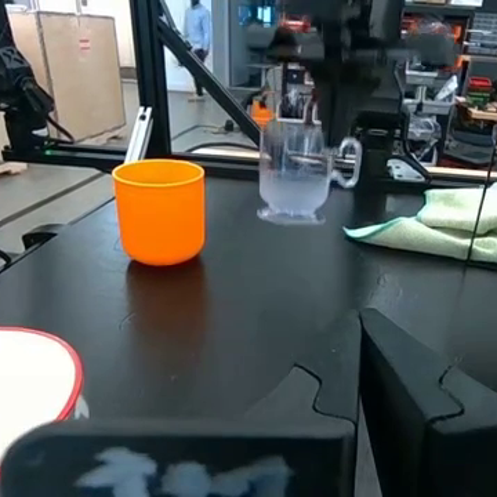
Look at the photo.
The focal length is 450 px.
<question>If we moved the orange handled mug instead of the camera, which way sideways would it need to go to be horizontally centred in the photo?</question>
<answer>right</answer>
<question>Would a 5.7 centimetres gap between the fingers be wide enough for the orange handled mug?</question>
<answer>no</answer>
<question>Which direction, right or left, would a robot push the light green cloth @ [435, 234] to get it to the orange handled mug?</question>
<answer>left</answer>
